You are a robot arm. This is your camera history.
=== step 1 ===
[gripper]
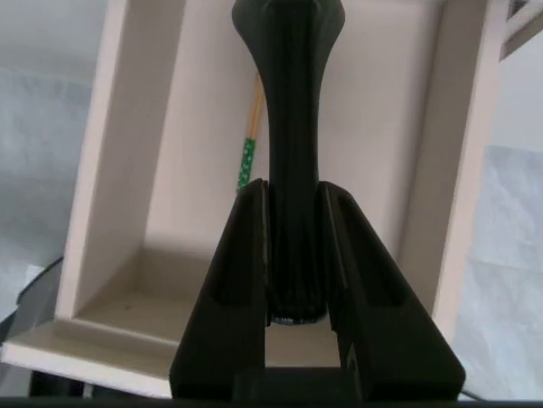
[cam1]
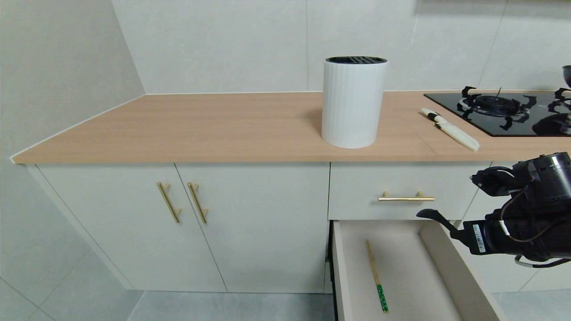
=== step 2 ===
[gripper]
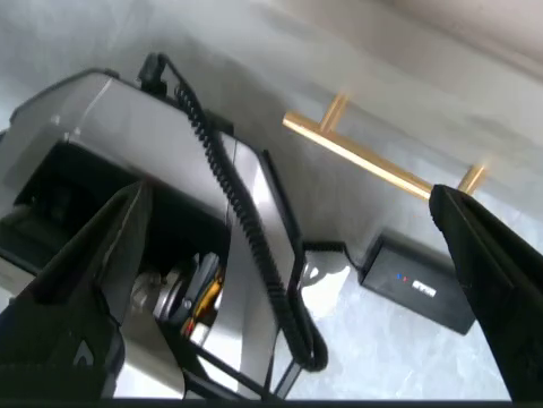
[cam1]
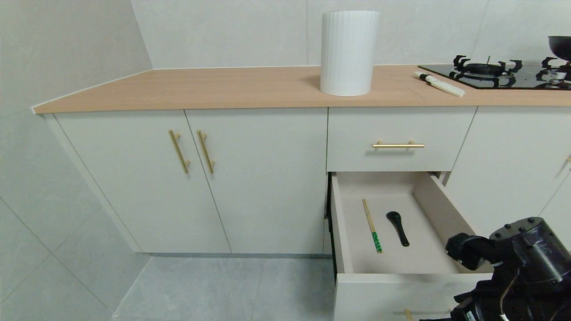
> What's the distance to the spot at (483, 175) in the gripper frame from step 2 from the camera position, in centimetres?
64.5 cm.
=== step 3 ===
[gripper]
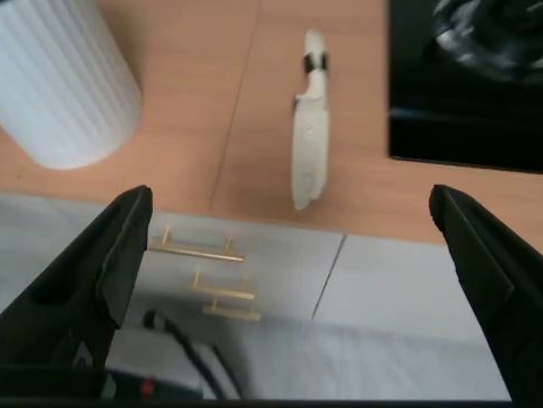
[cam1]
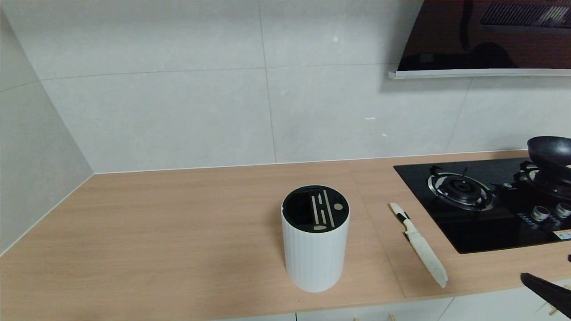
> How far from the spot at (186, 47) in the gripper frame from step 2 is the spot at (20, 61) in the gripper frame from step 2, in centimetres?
37.8 cm.
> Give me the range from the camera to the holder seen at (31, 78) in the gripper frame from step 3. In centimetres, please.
32.3 cm.
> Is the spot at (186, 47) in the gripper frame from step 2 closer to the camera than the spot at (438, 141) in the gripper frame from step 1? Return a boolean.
False
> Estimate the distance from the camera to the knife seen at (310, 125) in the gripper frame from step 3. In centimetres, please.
43.2 cm.
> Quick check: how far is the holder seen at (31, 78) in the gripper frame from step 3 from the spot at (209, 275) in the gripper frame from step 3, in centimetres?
46.7 cm.
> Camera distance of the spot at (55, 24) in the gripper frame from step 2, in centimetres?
75.9 cm.
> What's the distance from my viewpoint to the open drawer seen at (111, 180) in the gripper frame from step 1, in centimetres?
38.1 cm.
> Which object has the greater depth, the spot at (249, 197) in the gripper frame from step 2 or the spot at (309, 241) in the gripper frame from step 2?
The spot at (309, 241) in the gripper frame from step 2.
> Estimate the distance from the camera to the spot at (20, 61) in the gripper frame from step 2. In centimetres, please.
78.0 cm.
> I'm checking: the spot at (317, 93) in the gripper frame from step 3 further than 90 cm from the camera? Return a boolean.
False
